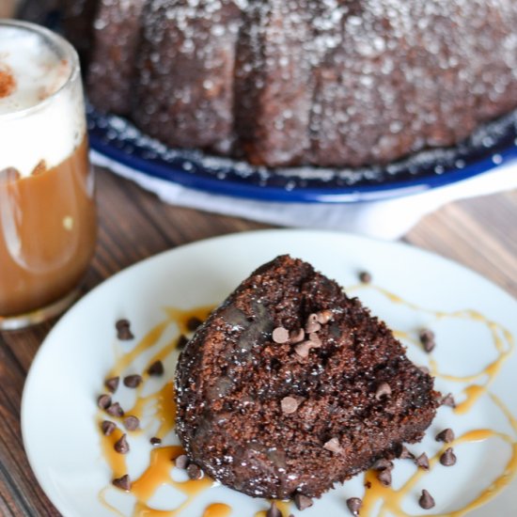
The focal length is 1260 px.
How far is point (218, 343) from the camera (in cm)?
46.8
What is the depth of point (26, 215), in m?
0.506
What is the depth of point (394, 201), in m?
0.596
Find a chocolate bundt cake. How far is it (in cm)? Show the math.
Pixel: (295, 387)
Edges: (177, 387), (432, 383)
Apparent size = sqrt((432 - 177)**2 + (387 - 383)**2) = 255 px
Physical size ~ 9.5 cm
Depth = focal length * physical size / apparent size = 1260 * 9.5 / 255 = 46.9 cm
